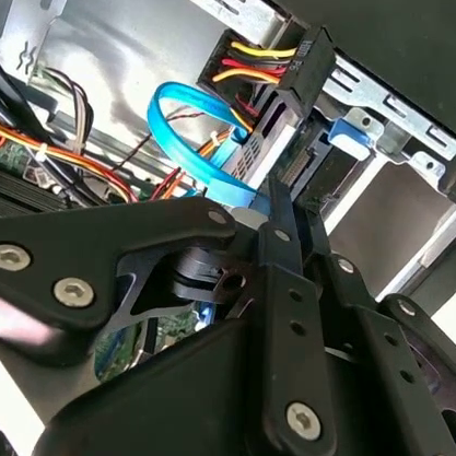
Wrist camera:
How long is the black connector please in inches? Roughly 1.0 inches
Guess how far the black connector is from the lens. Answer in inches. Roughly 5.1 inches
